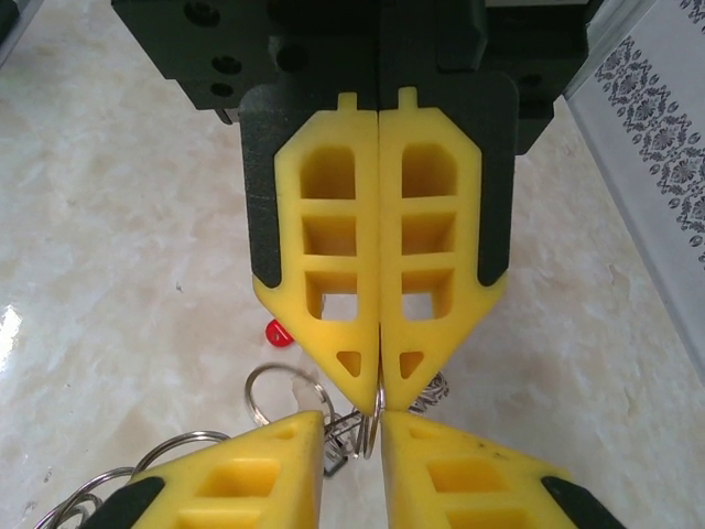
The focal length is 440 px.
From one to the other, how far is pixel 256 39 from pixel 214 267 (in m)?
0.270

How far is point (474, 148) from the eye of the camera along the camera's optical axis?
8.1 cm

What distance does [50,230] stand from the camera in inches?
12.28

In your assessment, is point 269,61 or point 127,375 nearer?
point 269,61

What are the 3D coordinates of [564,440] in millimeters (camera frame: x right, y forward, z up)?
(179, 363, -144)

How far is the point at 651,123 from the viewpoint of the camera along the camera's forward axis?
1.969 ft

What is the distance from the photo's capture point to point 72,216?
0.323 meters

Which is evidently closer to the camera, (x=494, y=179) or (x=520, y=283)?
(x=494, y=179)

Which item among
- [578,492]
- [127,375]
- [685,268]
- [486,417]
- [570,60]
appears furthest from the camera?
[685,268]

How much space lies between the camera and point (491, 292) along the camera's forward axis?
0.086 m

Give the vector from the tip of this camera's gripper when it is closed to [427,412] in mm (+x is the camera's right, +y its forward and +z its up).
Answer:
(58, 243, -76)

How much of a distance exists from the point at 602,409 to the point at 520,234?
0.196m

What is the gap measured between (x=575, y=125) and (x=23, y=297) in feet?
2.381

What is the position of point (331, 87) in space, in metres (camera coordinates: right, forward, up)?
(-0.004, 0.081, 0.034)

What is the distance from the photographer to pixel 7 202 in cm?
31.3

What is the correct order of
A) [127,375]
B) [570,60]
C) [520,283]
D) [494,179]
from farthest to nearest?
[520,283] → [127,375] → [570,60] → [494,179]

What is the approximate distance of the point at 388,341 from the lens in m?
0.088

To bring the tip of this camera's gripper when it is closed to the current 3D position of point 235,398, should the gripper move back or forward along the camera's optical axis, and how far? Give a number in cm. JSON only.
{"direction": "forward", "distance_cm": 20.1}

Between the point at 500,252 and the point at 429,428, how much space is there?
0.118 ft

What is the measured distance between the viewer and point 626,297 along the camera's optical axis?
0.489 meters

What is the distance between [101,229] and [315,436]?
0.314 m

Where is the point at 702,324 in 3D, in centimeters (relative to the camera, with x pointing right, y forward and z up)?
(40.3, 49.4, -6.4)

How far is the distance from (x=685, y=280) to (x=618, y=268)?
93 mm

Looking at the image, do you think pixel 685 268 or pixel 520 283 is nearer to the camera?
pixel 520 283

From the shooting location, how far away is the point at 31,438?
9.67 inches

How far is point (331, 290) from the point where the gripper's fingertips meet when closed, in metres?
0.031

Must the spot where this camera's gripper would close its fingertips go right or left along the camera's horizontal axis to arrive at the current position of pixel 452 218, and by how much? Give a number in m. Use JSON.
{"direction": "right", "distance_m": 0.019}
